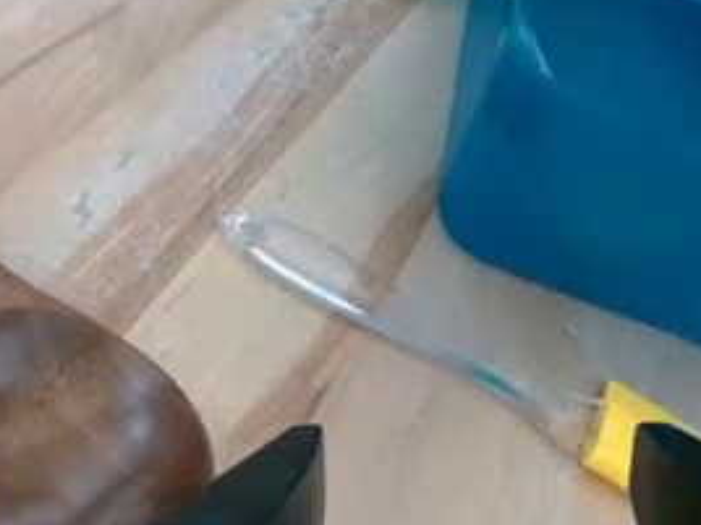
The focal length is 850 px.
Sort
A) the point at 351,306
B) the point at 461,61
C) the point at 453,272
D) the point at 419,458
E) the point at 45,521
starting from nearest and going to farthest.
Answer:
the point at 45,521 < the point at 419,458 < the point at 351,306 < the point at 453,272 < the point at 461,61

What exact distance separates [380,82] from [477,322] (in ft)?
0.328

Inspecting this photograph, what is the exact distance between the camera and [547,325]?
0.807 ft

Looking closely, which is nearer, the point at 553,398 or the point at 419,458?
the point at 419,458

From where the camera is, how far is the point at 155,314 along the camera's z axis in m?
0.206

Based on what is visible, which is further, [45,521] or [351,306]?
[351,306]

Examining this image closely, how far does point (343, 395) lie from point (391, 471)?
2.2 centimetres

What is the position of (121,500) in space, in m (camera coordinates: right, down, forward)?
(-0.041, 0.043, 0.154)

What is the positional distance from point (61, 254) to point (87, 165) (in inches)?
1.23

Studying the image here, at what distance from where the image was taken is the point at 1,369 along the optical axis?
169 millimetres

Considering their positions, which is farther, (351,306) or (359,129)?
(359,129)

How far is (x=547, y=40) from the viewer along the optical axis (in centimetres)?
35.5

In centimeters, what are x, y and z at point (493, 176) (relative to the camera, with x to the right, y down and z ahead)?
(3.9, -2.3, 23.1)

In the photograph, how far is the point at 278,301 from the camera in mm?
220

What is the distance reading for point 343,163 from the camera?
26.3 cm

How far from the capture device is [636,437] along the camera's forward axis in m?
0.103

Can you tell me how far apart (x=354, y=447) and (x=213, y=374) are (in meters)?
0.037

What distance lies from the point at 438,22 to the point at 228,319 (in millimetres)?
173

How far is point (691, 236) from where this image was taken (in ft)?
0.748

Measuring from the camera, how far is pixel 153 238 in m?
0.221

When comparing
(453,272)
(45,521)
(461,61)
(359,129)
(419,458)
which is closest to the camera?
(45,521)

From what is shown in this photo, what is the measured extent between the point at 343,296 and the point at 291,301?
1.5cm

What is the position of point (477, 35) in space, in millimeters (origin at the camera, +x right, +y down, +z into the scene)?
(41, -72, 277)
